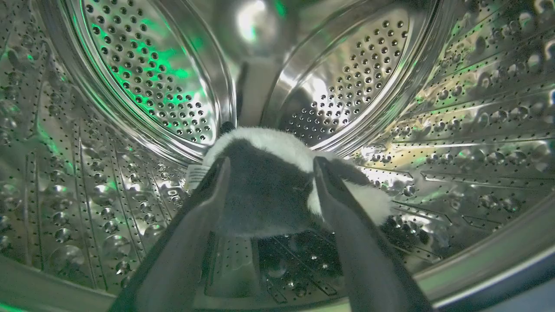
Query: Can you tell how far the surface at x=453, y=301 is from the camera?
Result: Around 10.3 centimetres.
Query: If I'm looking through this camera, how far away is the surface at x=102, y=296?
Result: Around 11.5 centimetres.
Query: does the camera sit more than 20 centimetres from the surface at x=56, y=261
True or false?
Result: False.
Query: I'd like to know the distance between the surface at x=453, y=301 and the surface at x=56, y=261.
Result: Around 21.5 centimetres.
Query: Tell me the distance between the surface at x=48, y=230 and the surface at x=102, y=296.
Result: Around 5.0 centimetres.
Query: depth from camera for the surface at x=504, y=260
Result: Around 9.9 centimetres.
